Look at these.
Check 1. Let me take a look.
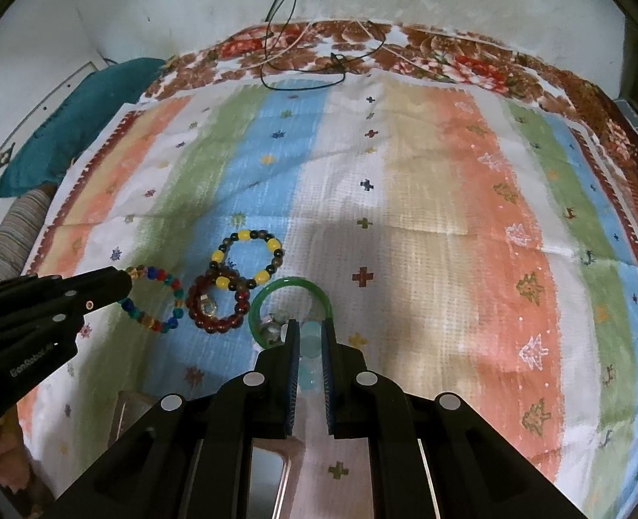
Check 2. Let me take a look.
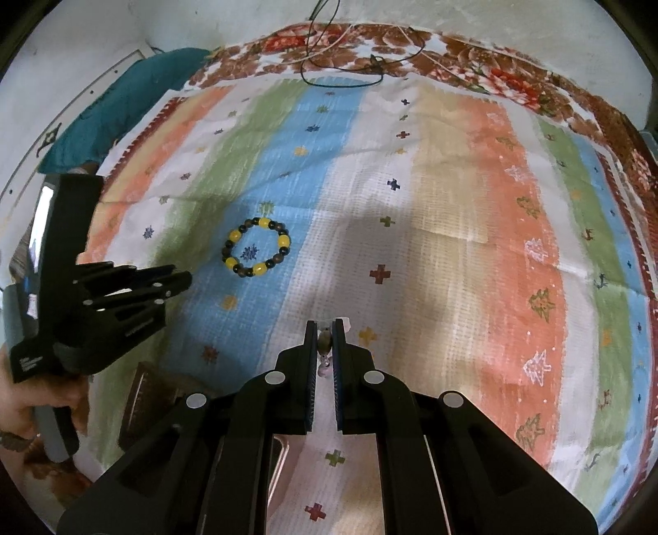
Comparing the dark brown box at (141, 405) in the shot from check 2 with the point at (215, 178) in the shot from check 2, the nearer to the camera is the dark brown box at (141, 405) in the shot from check 2.
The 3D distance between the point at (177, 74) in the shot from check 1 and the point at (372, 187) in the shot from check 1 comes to 30.0 in.
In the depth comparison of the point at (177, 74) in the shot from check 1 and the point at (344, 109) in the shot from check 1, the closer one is the point at (344, 109) in the shot from check 1.
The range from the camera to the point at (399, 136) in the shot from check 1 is 13.5 in.
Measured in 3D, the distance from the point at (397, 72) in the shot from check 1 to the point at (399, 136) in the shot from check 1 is 11.1 in.
